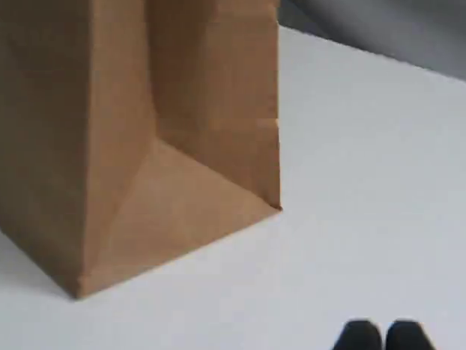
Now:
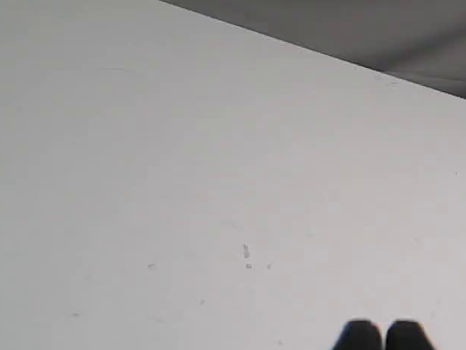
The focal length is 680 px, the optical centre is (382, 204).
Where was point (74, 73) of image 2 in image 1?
[378, 134]
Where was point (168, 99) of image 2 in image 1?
[457, 157]
